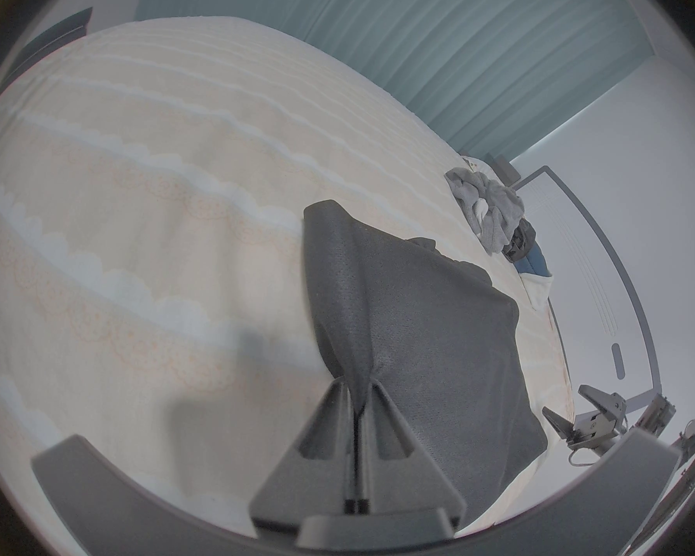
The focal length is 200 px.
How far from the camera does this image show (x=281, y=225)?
0.12 meters

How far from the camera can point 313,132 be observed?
188mm

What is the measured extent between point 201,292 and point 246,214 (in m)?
0.05

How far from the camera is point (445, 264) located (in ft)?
0.60

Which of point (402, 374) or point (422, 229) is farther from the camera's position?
point (422, 229)

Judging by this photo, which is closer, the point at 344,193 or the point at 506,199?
the point at 344,193

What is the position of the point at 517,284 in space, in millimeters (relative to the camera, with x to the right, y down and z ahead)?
(461, 17, 444)

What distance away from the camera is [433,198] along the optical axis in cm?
29.6

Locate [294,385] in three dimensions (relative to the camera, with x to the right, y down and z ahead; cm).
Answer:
(-2.5, 5.0, 8.6)

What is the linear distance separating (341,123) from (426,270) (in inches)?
9.30

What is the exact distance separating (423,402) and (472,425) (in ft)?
0.24

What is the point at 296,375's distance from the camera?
0.291ft

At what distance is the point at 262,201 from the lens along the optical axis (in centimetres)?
11.8

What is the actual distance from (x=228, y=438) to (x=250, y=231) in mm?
100

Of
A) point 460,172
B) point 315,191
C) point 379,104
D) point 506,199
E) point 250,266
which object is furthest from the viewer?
point 379,104

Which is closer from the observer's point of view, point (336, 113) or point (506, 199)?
point (336, 113)

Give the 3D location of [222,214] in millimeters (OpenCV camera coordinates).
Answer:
(-70, -35, 99)

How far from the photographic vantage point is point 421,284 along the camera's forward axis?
16.1cm

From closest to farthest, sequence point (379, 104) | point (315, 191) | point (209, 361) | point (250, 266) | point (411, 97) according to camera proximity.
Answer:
point (209, 361) < point (250, 266) < point (315, 191) < point (379, 104) < point (411, 97)

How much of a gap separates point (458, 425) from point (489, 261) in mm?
325

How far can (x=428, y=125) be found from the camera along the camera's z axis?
3.775 feet

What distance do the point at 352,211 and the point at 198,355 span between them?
143mm

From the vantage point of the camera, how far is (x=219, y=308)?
81 millimetres
